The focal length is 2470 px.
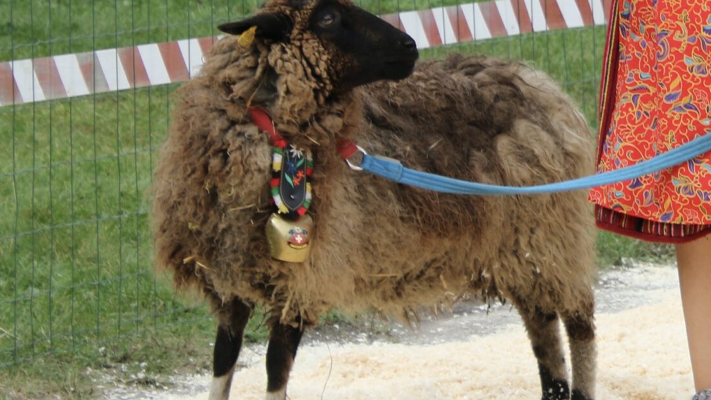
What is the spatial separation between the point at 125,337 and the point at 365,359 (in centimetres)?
107

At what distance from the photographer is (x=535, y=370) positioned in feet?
33.5

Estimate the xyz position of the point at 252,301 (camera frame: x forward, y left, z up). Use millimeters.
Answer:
(8112, 337, -333)

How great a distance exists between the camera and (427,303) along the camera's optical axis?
8.84 metres

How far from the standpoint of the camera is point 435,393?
9.51 meters

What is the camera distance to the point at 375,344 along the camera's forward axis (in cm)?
1099

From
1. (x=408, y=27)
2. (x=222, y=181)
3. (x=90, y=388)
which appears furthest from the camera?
(x=408, y=27)

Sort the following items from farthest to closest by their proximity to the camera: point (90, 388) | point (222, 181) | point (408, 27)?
point (408, 27), point (90, 388), point (222, 181)

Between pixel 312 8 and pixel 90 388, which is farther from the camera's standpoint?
pixel 90 388

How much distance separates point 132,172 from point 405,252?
505 cm

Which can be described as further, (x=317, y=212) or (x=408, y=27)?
(x=408, y=27)

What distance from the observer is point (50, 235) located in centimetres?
1141

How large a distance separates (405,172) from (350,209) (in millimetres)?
345

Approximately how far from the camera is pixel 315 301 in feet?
26.2

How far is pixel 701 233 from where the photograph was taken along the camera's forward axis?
6.74 meters

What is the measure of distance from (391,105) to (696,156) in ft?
7.19

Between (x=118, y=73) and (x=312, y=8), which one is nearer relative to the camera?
(x=312, y=8)

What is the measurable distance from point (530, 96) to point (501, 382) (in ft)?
4.39

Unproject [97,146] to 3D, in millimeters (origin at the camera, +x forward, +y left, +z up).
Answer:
(13848, 1446, 301)

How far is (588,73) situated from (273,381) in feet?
29.1

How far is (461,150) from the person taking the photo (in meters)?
8.68

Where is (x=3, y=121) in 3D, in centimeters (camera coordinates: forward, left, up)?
(1497, 213, 47)

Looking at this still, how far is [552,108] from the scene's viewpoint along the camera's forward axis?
912 centimetres
